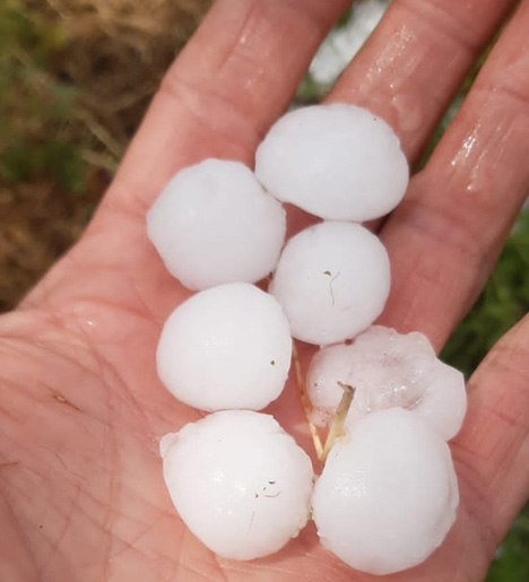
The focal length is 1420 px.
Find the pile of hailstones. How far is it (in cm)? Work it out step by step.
Position in the image: (317, 307)
Opposite edges: (272, 128), (350, 565)
Size in the image = √((350 - 272)² + (565 - 128)²) = 444 px
Actual size ≈ 7.8 cm
Depth = focal length × actual size / size in the image = 1420 × 7.8 / 444 = 24.9 cm
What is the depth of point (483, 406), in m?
0.26
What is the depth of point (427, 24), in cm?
28.3
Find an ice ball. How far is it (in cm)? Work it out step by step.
Position in the image: (386, 494)
Opposite edges: (361, 570), (412, 414)
Size in the image = √((412 - 361)² + (570 - 414)²) = 164 px
Actual size ≈ 2.7 cm
Depth = focal length × actual size / size in the image = 1420 × 2.7 / 164 = 23.4 cm
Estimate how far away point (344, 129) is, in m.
0.26
